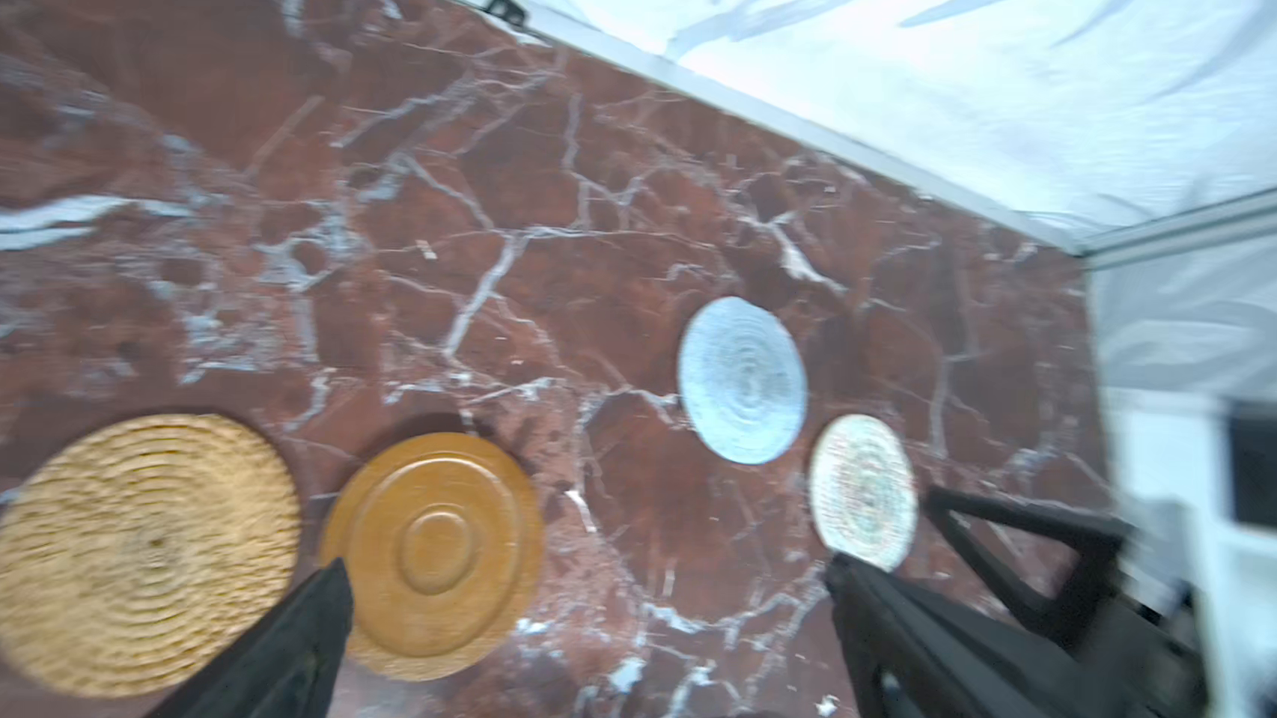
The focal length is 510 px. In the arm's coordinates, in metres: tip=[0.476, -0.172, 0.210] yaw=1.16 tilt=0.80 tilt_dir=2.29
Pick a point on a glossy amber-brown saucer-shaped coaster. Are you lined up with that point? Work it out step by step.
Glossy amber-brown saucer-shaped coaster: pixel (432, 528)
Where the gripper would land if it went straight down: (440, 499)
Gap right in the picture ~ -0.003 m
Gap up in the picture ~ -0.013 m
Picture right, in the arm's axes = (cos(yaw), sin(yaw)) = (cos(1.16), sin(1.16)) = (0.399, 0.917)
Picture up, in the arm's axes = (-sin(yaw), cos(yaw)) = (-0.917, 0.399)
Move = gap right * picture right + gap up * picture up = -0.003 * (0.399, 0.917) + (-0.013) * (-0.917, 0.399) = (0.011, -0.008) m
Goal = tip + move = (0.476, -0.172) + (0.011, -0.008) = (0.487, -0.180) m
Length of the move = sqrt(0.011**2 + (-0.008)**2) = 0.014 m
Lined up (within 0.02 m)? 0.014 < 0.02, so yes
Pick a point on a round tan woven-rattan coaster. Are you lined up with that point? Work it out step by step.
Round tan woven-rattan coaster: pixel (147, 534)
Where the gripper would land if it went straight down: (440, 499)
Gap right in the picture ~ -0.122 m
Gap up in the picture ~ -0.008 m
Picture right, in the arm's axes = (cos(yaw), sin(yaw)) = (cos(1.16), sin(1.16)) = (0.399, 0.917)
Picture up, in the arm's axes = (-sin(yaw), cos(yaw)) = (-0.917, 0.399)
Move = gap right * picture right + gap up * picture up = -0.122 * (0.399, 0.917) + (-0.008) * (-0.917, 0.399) = (-0.041, -0.115) m
Goal = tip + move = (0.476, -0.172) + (-0.041, -0.115) = (0.435, -0.287) m
Length of the move = sqrt((-0.041)**2 + (-0.115)**2) = 0.122 m
Lined up (within 0.02 m)? 0.122 >= 0.02, so no
